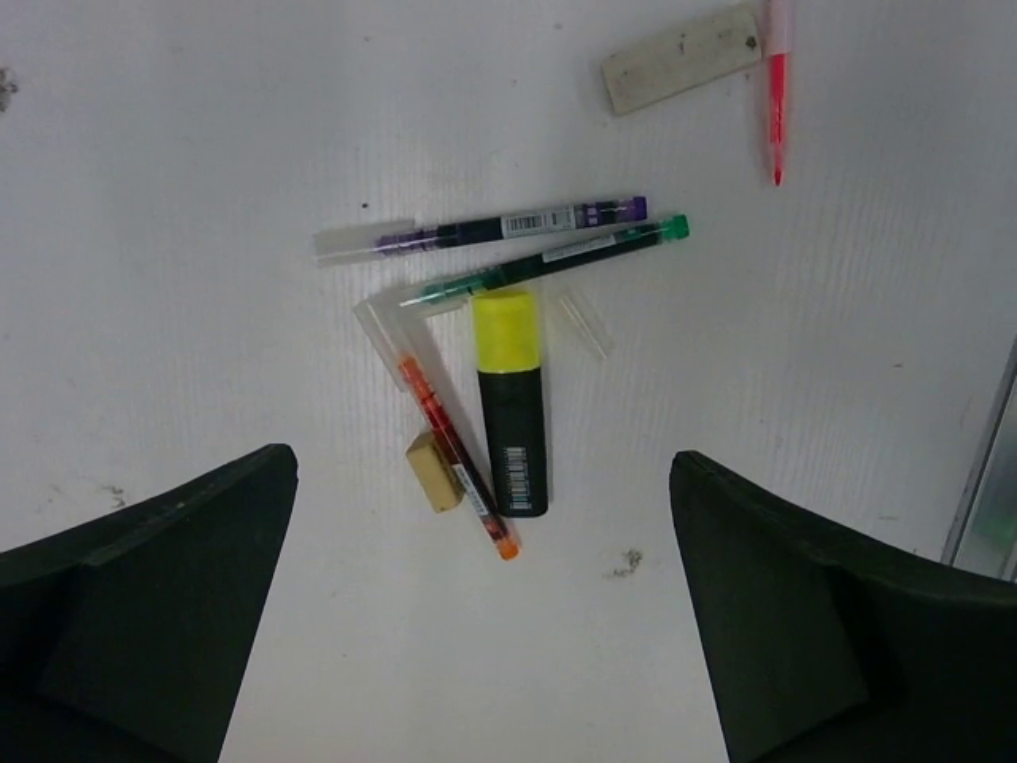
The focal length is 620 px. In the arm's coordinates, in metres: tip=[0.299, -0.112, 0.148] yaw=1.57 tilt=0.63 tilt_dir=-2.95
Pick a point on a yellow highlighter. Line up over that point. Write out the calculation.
Yellow highlighter: at (506, 329)
Going straight down, the gripper lands at: (528, 358)
Offset right in the image ≈ -0.009 m
Offset up in the image ≈ 0.012 m
Image right, in the arm's axes = (cos(yaw), sin(yaw)) = (cos(1.57), sin(1.57)) = (0.001, 1.000)
Image up, in the arm's axes = (-sin(yaw), cos(yaw)) = (-1.000, 0.001)
Move = offset right × image right + offset up × image up = -0.009 × (0.001, 1.000) + 0.012 × (-1.000, 0.001) = (-0.012, -0.009) m
Goal = tip + move = (0.299, -0.112) + (-0.012, -0.009) = (0.287, -0.121) m
Length of the move = √((-0.012)² + (-0.009)²) = 0.015 m
Lined up already (within 0.02 m)? 0.015 < 0.02, so yes
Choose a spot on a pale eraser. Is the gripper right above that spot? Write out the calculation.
Pale eraser: at (707, 48)
Going straight down, the gripper lands at: (528, 358)
Offset right in the image ≈ 0.063 m
Offset up in the image ≈ 0.115 m
Image right, in the arm's axes = (cos(yaw), sin(yaw)) = (cos(1.57), sin(1.57)) = (0.001, 1.000)
Image up, in the arm's axes = (-sin(yaw), cos(yaw)) = (-1.000, 0.001)
Move = offset right × image right + offset up × image up = 0.063 × (0.001, 1.000) + 0.115 × (-1.000, 0.001) = (-0.115, 0.063) m
Goal = tip + move = (0.299, -0.112) + (-0.115, 0.063) = (0.184, -0.049) m
Length of the move = √((-0.115)² + 0.063²) = 0.131 m
Lined up (within 0.02 m)? 0.131 ≥ 0.02, so no
